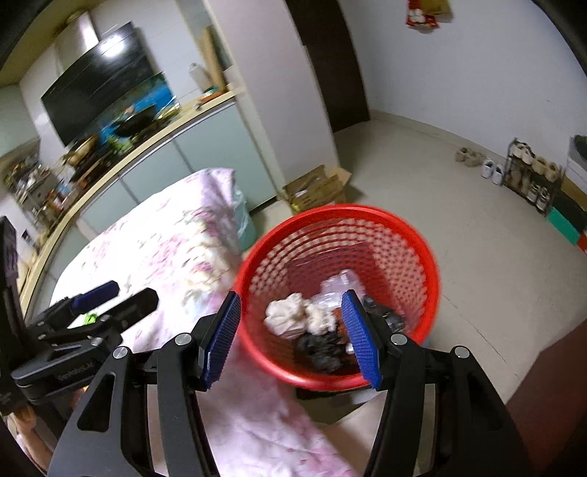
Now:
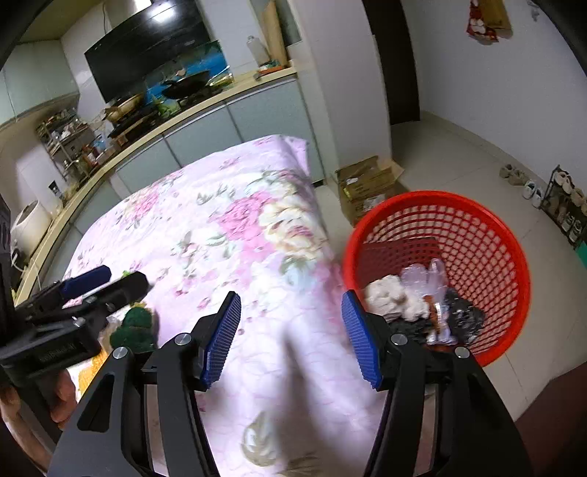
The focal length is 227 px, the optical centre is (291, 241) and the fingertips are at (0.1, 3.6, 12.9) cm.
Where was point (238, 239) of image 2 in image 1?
[159, 278]
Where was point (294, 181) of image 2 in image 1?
[206, 218]
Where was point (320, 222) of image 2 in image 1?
[225, 253]
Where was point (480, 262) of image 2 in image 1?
[395, 265]
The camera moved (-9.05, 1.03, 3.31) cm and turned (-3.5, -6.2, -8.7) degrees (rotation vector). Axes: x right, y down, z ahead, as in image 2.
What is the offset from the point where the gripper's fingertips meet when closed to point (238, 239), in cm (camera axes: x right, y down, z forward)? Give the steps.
In image 1: (159, 278)
Lens distortion: too large to triangulate
Depth by eye: about 24.7 cm
Right of the camera = (x - centre x) * depth / focal length = (238 - 291) * 24.7 / 227 = -5.8 cm
Down from the camera = (y - centre y) * depth / focal length = (239 - 241) * 24.7 / 227 = -0.2 cm
Offset = (right, down, depth) - fingertips = (-5.8, -0.2, 24.7) - (0.1, 3.6, 12.9) = (-5.9, -3.8, 11.8) cm
Would the fingertips close on that exact spot? no
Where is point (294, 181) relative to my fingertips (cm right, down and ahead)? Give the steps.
In image 1: (206, 218)
Lens distortion: too large to triangulate
Depth by eye: about 31.0 cm
Right of the camera: about 0.4 cm
Down from the camera: about -8.4 cm
Offset = (right, down, depth) - fingertips = (0.4, -8.4, 31.0) - (0.1, 3.6, 12.9) = (0.3, -12.0, 18.1) cm
Would the fingertips close on that exact spot? no
